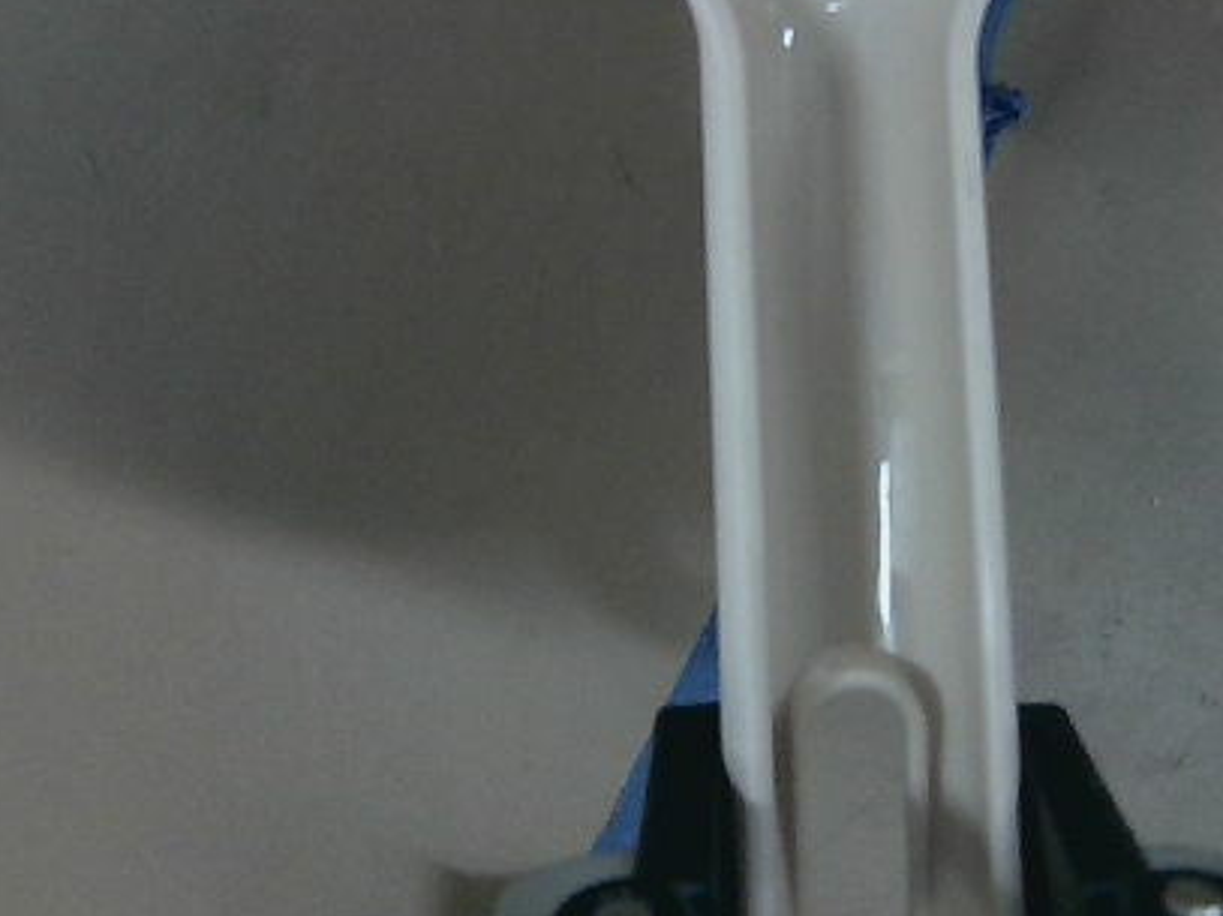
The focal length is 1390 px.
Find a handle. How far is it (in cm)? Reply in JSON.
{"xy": [854, 409], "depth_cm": 15.1}
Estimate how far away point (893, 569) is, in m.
0.147
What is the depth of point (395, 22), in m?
0.215
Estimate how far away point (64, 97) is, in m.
0.211
